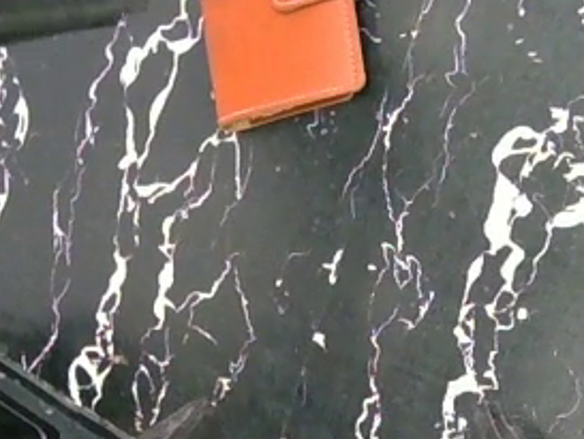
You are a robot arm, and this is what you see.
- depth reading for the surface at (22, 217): 51 cm
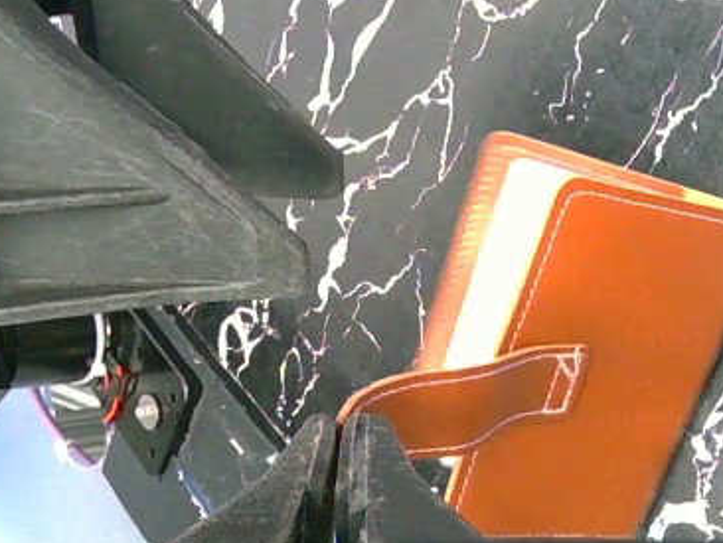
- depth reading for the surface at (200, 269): 17 cm
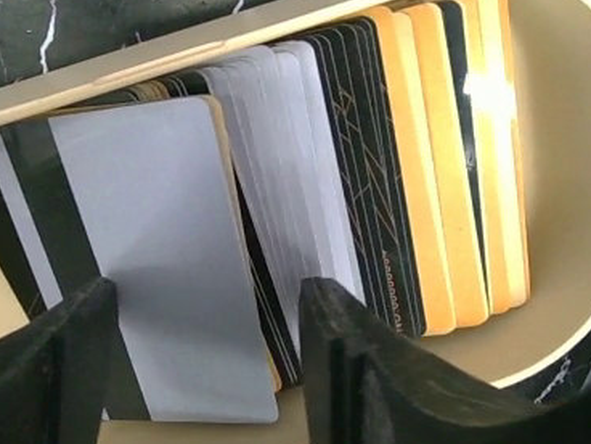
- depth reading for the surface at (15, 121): 12 cm
